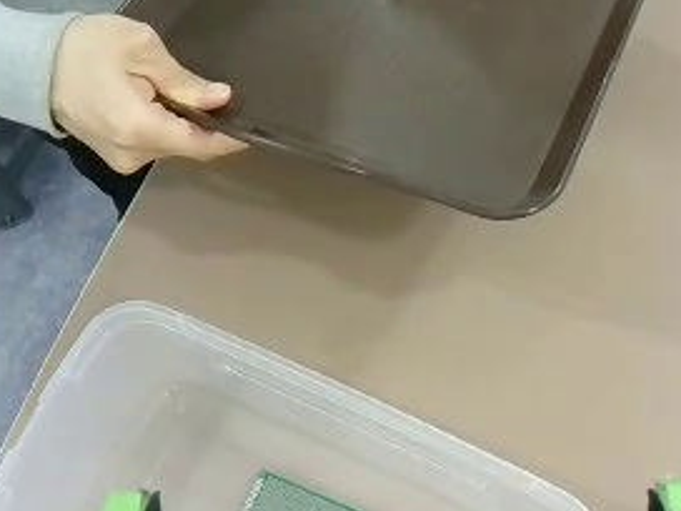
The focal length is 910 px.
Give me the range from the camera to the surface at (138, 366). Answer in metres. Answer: 0.566 m
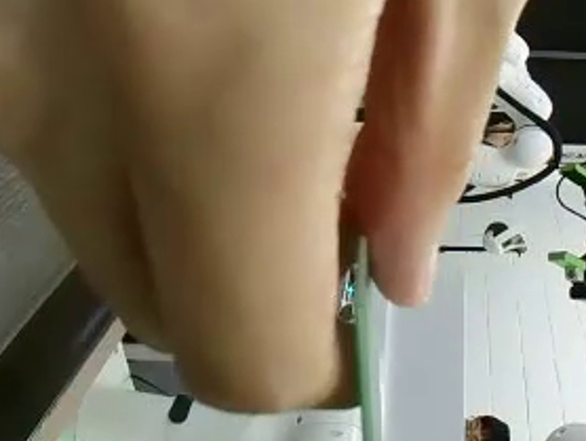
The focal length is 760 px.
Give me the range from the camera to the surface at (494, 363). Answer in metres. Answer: 3.861 m
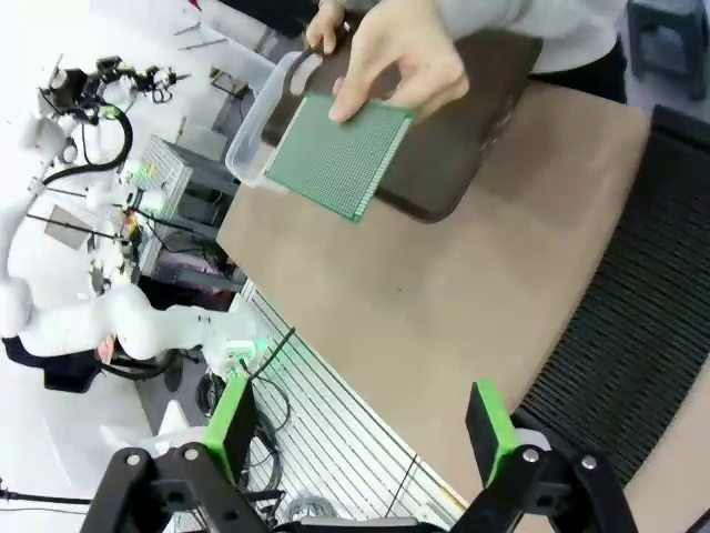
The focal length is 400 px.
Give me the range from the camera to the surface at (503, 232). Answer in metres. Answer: 0.546 m
